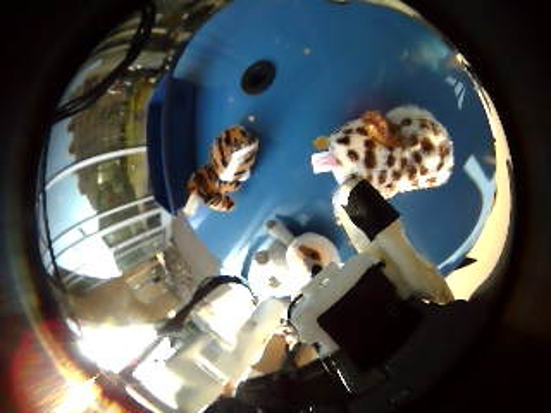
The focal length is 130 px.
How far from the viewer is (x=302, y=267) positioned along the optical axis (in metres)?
0.164

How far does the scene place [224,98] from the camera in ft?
0.729

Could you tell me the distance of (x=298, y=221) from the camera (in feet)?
0.746

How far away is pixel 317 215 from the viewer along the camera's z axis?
20.7cm

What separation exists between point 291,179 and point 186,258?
4123mm

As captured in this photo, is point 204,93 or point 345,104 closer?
point 345,104

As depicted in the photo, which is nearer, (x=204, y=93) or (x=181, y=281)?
(x=204, y=93)

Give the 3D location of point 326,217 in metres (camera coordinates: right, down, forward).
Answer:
(0.081, 0.024, 0.200)

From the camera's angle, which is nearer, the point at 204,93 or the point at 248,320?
the point at 204,93

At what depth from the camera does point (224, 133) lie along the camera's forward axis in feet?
0.571

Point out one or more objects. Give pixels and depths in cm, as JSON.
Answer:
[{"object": "tiger-striped plush toy", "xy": [222, 167], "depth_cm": 17.3}]

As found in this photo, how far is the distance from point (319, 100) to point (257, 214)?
0.230m

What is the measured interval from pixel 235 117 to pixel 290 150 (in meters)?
0.137

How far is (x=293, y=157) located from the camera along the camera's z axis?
0.197 m

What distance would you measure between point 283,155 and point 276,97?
10.0 cm

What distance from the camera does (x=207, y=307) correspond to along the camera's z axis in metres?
3.653

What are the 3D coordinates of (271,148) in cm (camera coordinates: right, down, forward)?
(-0.6, -9.1, 21.1)

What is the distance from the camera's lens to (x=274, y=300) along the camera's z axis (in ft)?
1.255
